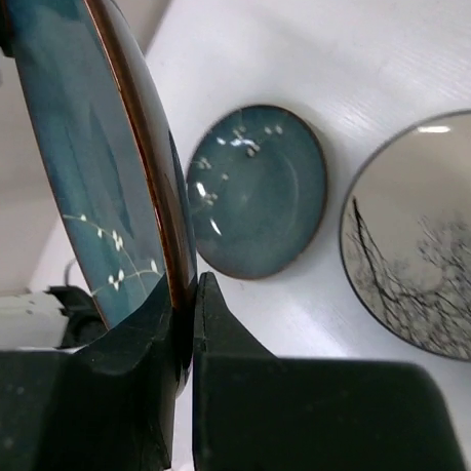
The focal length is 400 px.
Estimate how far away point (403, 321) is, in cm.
37.4
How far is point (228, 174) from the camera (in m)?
0.530
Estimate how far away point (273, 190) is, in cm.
48.3
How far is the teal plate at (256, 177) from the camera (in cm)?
48.1
